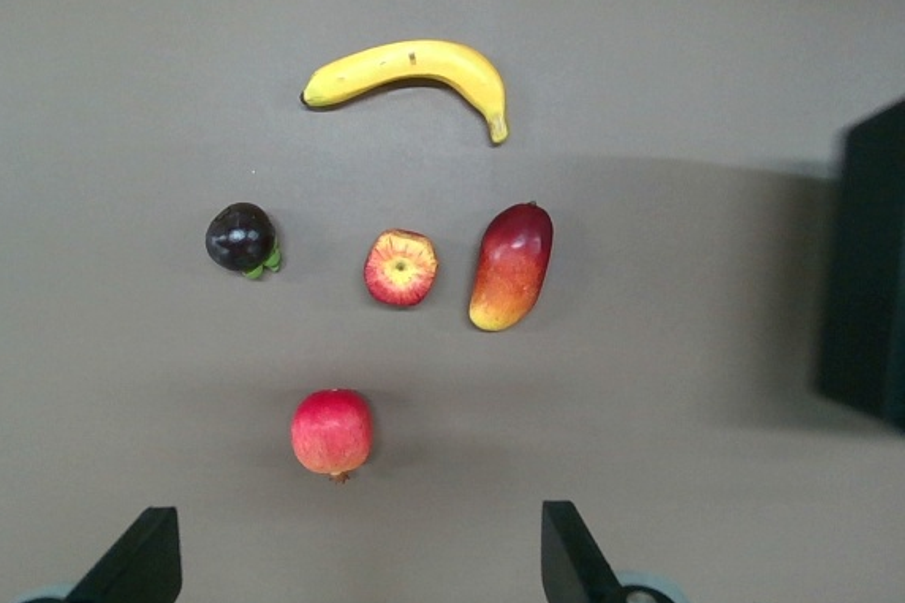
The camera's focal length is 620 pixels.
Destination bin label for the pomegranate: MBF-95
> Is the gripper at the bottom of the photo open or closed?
It is open.
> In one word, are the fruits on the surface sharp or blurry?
Sharp
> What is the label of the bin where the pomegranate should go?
MBF-95
> my fingertips and the apple at <401, 268>, less than 51 centimeters apart?
Yes
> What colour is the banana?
The banana is yellow.
